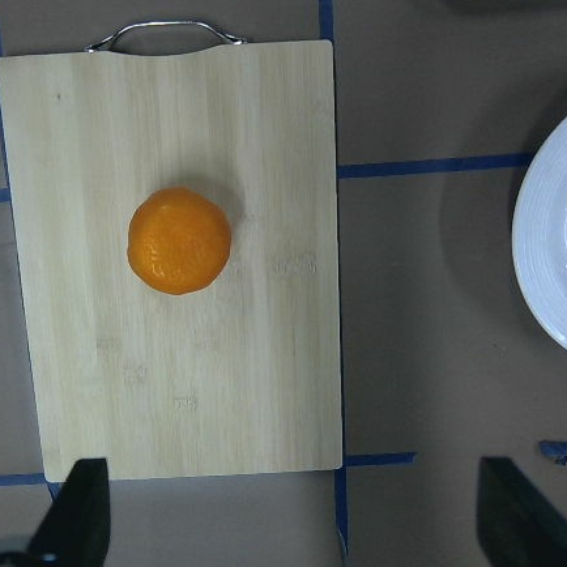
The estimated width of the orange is 7 cm.
